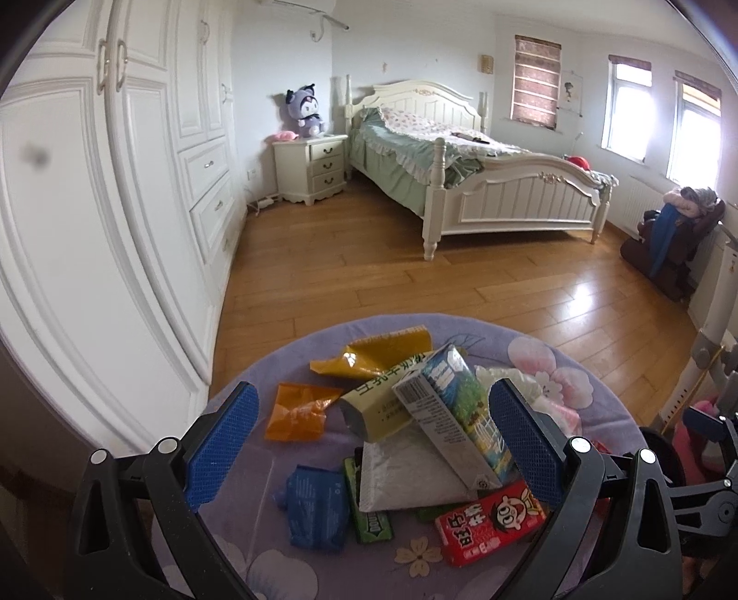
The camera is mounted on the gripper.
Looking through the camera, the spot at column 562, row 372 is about 30.4 centimeters away.
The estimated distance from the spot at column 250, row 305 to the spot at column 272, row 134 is 181.9 centimeters.
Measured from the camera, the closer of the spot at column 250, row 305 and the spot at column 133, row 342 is the spot at column 133, row 342.
